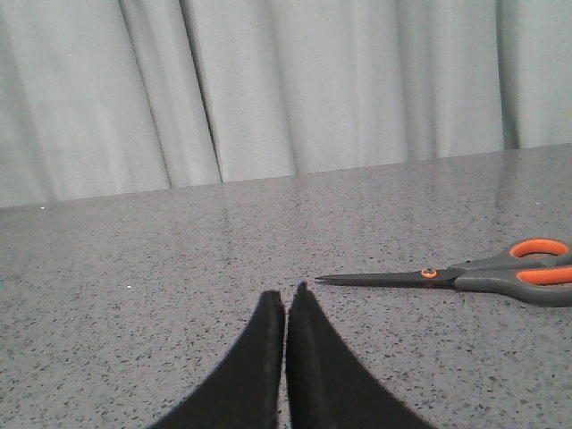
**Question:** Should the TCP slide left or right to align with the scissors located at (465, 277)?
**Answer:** Right

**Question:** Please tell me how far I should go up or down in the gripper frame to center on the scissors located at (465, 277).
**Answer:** 8.4 cm down

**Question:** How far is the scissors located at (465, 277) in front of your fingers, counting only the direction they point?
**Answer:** 16.3 cm

